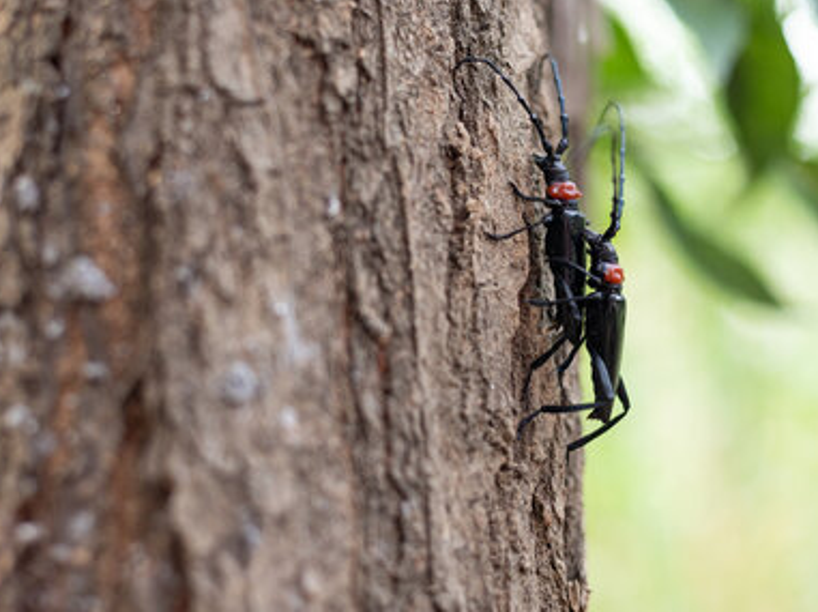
- Determine the physical width of the green leaf @ <763, 91>.
A. 0.7 inches
B. 2.7 inches
C. 1.4 inches
- C
- depth of the green leaf @ <763, 91>
A. 47.0 inches
B. 29.4 inches
C. 18.4 inches
D. 75.1 inches
- B
